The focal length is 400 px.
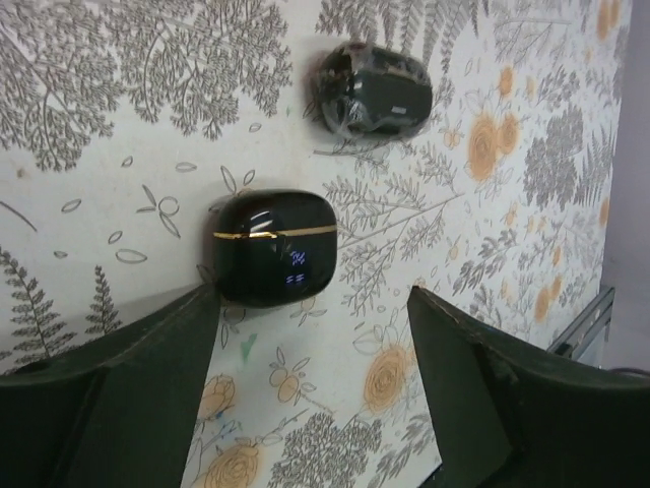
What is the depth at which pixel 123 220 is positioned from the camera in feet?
0.421

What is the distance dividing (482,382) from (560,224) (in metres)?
0.402

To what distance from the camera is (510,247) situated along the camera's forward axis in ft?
1.106

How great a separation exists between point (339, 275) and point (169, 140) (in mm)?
103

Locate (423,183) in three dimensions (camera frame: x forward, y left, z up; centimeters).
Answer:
(23.7, -6.3, 3.8)

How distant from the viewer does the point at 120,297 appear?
0.131 m

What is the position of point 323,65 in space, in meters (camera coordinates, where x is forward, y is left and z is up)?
(0.162, -0.003, 0.075)

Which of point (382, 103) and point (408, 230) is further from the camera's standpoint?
point (408, 230)

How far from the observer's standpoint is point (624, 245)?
0.582 meters

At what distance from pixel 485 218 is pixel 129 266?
25.5 centimetres

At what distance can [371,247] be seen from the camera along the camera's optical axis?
0.700ft

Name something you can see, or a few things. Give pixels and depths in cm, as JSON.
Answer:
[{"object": "charging case", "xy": [273, 244], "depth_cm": 13.7}]

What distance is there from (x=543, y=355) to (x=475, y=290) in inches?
9.11

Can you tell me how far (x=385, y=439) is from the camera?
251 millimetres

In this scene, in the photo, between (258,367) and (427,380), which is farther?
(258,367)

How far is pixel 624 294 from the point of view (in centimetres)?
60.1

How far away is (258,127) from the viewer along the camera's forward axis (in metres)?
0.157

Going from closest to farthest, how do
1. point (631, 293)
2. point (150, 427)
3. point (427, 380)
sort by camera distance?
point (150, 427) → point (427, 380) → point (631, 293)
